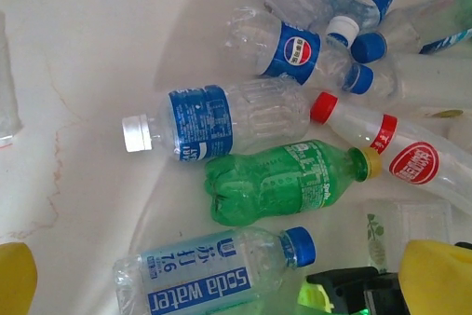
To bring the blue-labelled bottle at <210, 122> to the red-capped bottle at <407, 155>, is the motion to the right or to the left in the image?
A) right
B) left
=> A
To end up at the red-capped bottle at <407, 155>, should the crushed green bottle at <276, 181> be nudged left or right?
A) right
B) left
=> A
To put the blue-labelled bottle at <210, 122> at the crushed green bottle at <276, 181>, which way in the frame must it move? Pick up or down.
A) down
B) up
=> A
